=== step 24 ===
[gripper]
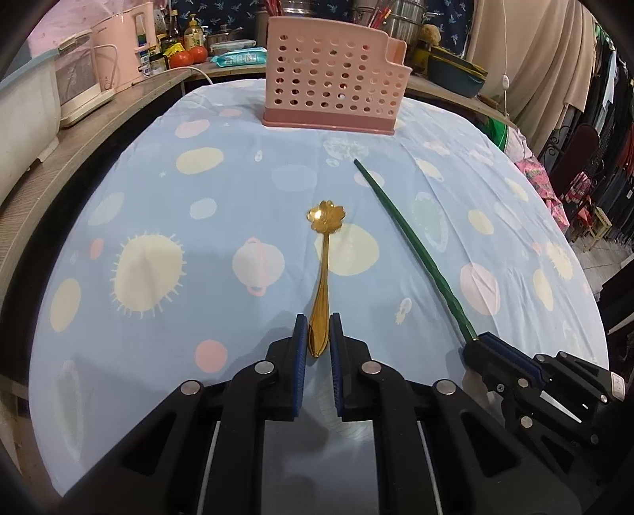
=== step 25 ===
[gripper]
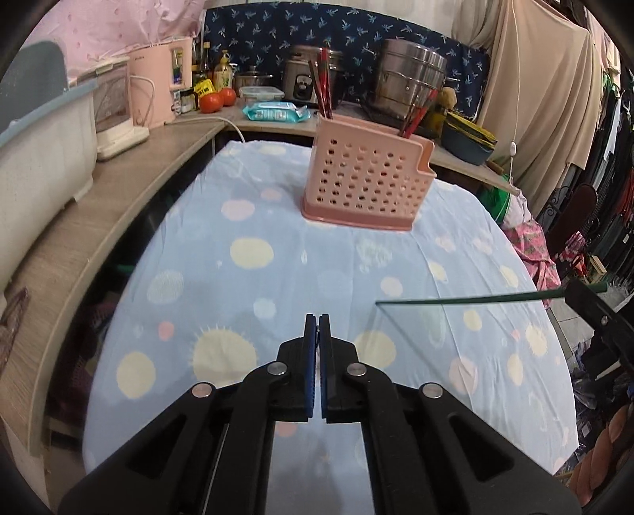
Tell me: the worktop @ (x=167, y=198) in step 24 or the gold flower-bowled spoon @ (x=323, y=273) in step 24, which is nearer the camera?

The gold flower-bowled spoon.

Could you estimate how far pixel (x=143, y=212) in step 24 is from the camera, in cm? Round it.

17 centimeters.

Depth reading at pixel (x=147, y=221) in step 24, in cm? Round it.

17 centimeters.

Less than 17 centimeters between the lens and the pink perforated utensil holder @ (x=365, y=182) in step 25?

No.

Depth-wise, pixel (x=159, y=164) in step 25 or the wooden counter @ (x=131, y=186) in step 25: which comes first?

The wooden counter @ (x=131, y=186) in step 25.

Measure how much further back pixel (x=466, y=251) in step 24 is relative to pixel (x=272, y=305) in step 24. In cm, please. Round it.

4 centimeters.

